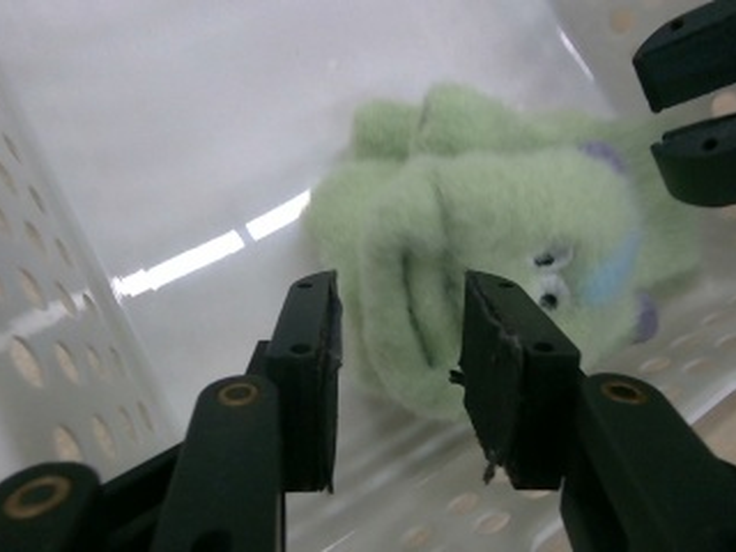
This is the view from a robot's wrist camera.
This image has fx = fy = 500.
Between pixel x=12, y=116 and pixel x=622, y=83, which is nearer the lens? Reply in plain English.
The closer one is pixel x=12, y=116.

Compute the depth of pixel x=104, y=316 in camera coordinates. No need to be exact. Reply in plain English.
Approximately 5 inches.

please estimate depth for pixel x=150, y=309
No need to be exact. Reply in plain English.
6 inches from the camera.

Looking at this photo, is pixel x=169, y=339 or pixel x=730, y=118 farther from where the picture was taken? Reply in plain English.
Pixel x=169, y=339, by depth.

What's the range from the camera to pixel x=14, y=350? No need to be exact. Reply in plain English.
Its depth is about 3 inches.

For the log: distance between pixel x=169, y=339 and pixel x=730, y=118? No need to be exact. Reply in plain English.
They're about 6 inches apart.

